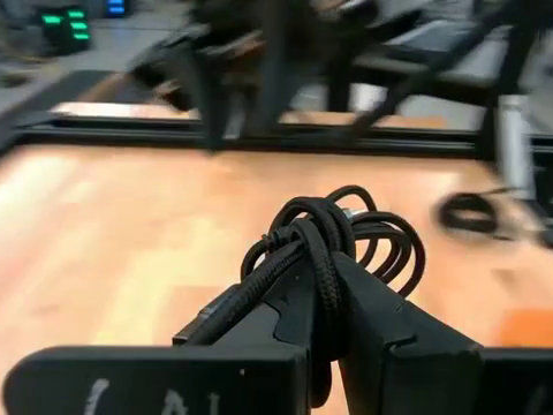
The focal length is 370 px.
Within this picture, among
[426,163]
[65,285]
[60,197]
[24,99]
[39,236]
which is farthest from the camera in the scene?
[24,99]

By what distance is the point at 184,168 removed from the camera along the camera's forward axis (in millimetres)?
528

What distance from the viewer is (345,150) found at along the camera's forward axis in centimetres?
57.5

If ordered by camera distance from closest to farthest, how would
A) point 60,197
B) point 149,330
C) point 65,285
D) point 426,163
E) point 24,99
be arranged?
1. point 149,330
2. point 65,285
3. point 60,197
4. point 426,163
5. point 24,99

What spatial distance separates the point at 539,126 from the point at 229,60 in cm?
316.7

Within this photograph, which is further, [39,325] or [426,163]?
[426,163]

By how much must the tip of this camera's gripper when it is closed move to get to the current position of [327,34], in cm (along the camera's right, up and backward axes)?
(2.1, 13.3, -13.2)

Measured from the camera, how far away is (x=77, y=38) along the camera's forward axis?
3865 mm

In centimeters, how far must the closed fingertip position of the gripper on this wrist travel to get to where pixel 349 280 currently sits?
2.5

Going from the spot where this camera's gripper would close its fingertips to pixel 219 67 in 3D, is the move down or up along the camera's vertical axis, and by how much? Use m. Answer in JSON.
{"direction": "up", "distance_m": 0.121}

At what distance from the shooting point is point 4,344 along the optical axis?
0.976ft

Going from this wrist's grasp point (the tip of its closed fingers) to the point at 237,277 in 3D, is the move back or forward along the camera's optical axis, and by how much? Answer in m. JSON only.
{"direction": "forward", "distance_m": 0.253}

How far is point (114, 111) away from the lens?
0.66 m

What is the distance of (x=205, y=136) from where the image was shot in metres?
0.25

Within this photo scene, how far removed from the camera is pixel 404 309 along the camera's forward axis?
70 mm

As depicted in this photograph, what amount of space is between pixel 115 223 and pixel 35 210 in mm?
103

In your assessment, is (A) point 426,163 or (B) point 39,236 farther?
(A) point 426,163

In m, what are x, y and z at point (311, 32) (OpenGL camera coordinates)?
(0.022, 0.111, -0.236)

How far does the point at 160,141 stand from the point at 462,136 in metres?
0.48

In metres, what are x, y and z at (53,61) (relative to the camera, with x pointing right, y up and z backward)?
(-2.157, 1.411, -3.637)

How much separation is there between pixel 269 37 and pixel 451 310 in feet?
0.92

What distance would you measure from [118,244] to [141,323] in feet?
0.36

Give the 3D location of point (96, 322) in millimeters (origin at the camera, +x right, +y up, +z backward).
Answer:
(-153, -97, -316)

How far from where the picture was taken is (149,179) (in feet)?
1.65

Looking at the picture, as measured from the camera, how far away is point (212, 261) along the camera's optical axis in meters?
0.38

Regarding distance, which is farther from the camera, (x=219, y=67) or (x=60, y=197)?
(x=60, y=197)

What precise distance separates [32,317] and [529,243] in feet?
1.67
